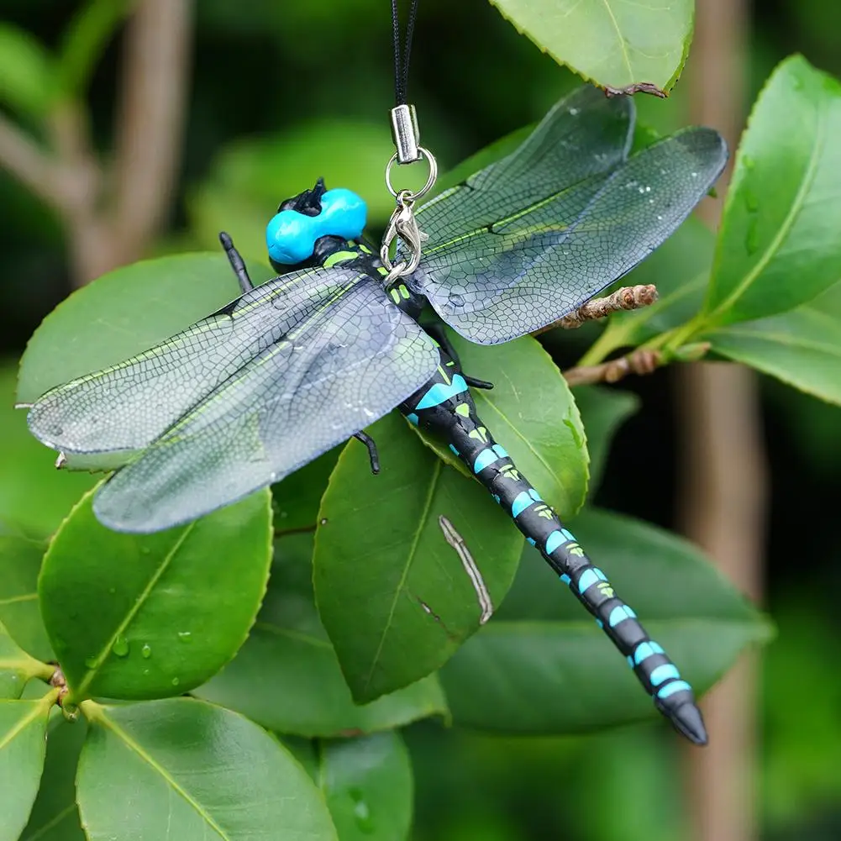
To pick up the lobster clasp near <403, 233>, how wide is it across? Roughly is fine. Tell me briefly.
The lobster clasp near <403, 233>: about 7 mm.
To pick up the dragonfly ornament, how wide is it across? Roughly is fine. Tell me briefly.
The dragonfly ornament: about 112 mm.
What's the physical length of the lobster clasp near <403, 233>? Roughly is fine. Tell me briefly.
Best guess, 14 mm.
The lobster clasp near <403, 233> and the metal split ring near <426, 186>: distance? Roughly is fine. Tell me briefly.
9 mm
